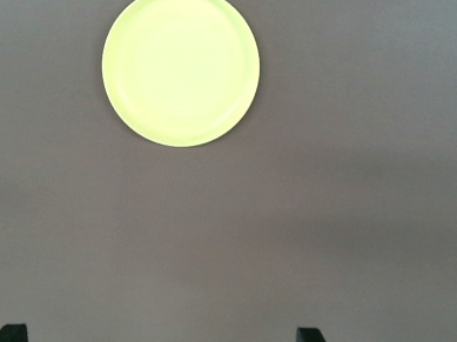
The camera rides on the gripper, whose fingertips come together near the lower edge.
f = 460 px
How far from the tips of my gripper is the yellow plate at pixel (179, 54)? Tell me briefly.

430 millimetres away.

